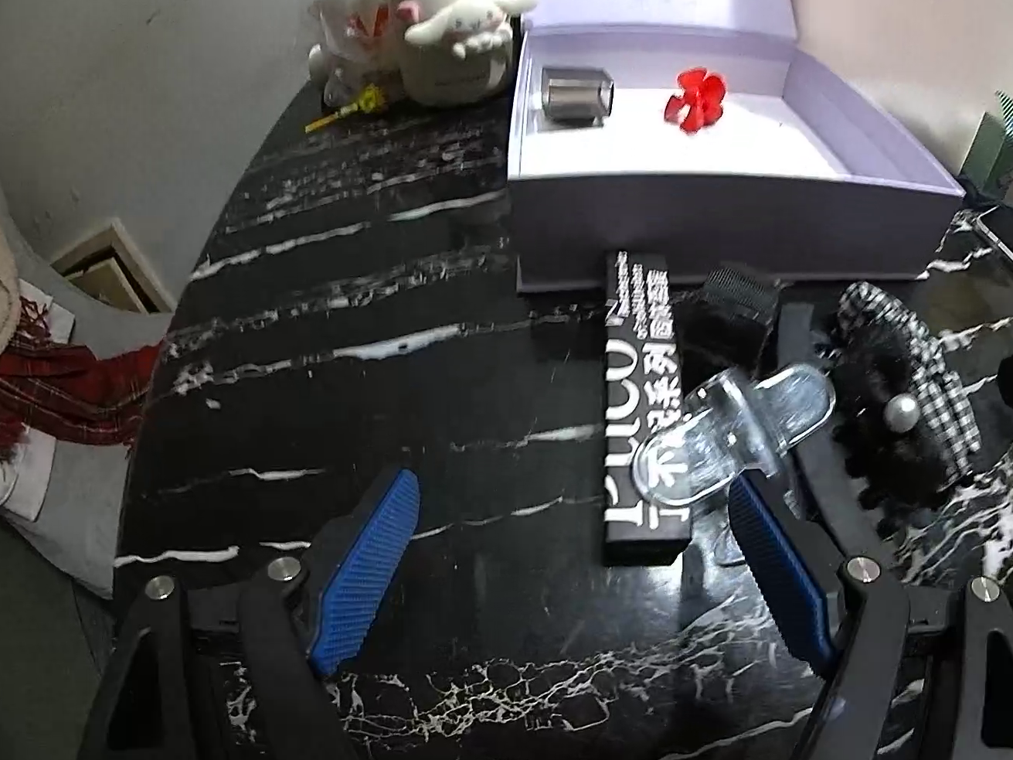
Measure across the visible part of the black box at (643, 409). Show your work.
Real size ~ 2.4 cm
Endpoints: (605, 409), (681, 409)
Size in pixels = 681 - 605 = 76 px
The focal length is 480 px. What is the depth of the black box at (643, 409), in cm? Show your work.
Depth = focal length * real size / size in pixels = 480 * 2.4 / 76 = 15.2 cm
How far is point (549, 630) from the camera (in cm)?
12.5
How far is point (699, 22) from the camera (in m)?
0.297
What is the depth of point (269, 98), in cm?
48.5
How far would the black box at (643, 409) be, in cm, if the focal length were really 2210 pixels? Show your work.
Depth = focal length * real size / size in pixels = 2210 * 2.4 / 76 = 69.8 cm
